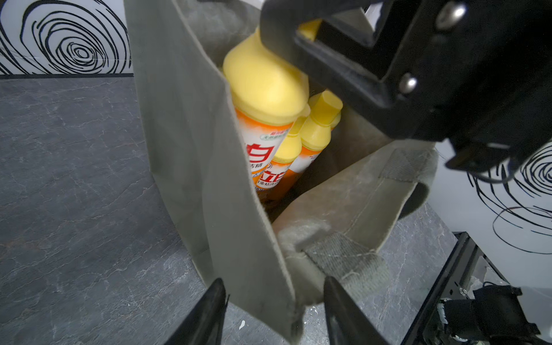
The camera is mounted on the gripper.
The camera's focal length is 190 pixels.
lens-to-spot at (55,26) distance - 35 cm
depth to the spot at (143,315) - 25 cm
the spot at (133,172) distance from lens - 33 cm
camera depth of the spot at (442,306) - 41 cm
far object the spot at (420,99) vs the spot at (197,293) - the spot at (197,293)
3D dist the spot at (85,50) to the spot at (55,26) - 5 cm
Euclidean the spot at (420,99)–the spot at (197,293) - 33 cm
